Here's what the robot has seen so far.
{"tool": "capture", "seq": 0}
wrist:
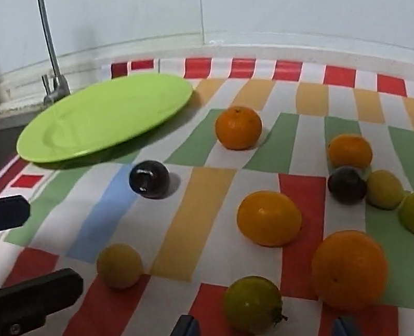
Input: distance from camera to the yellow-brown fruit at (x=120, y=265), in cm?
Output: Approximately 16.7 cm.
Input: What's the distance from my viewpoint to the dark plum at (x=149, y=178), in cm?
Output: Approximately 22.9 cm.
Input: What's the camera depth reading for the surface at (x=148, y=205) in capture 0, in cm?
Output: Approximately 23.3 cm.
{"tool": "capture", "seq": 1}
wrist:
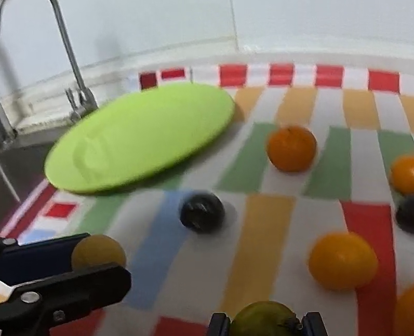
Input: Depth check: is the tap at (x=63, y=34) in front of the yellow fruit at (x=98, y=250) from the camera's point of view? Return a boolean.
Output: False
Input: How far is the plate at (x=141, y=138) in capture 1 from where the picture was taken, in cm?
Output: Approximately 35.3 cm.
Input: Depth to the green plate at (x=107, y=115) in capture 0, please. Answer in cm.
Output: Approximately 38.0 cm.
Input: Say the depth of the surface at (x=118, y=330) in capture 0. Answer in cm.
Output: Approximately 15.2 cm.
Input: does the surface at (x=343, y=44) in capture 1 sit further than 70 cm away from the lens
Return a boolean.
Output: False
